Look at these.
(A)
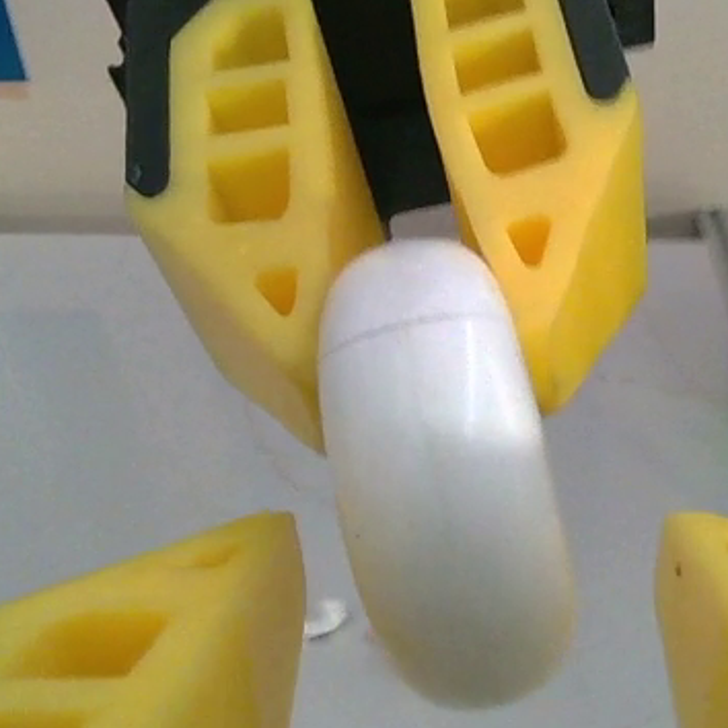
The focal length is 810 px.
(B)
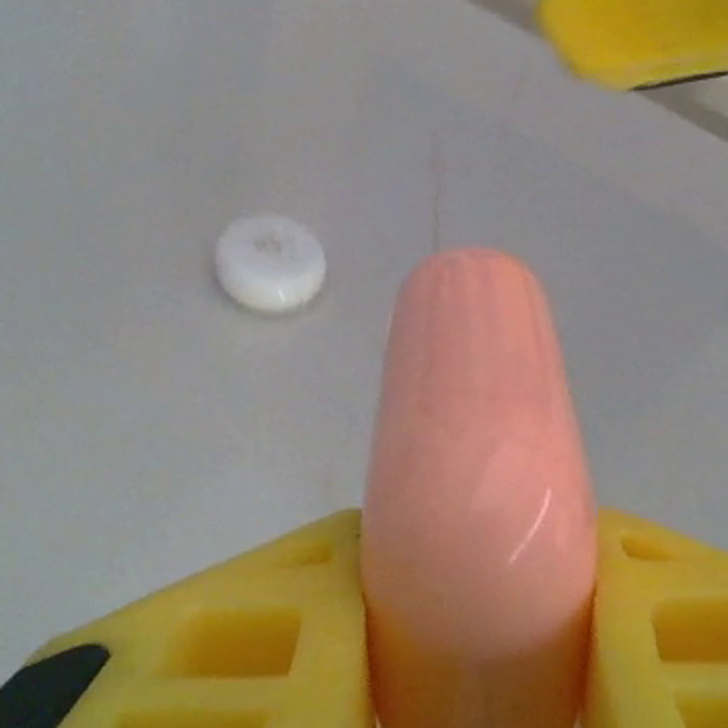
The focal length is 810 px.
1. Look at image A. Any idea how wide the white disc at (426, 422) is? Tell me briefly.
Around 19 millimetres, I'd say.
